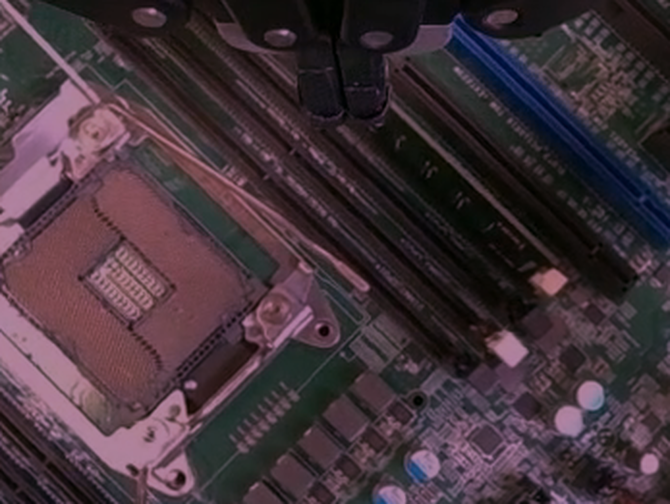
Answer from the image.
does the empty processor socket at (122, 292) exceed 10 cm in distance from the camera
Yes
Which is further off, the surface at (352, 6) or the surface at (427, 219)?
surface at (427, 219)
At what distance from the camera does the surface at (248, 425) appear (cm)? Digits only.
20.7
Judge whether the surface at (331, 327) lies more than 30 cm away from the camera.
No
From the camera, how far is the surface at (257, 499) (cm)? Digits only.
19.7
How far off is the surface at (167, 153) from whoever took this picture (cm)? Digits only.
22.0
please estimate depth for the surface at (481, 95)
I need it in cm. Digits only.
22.3
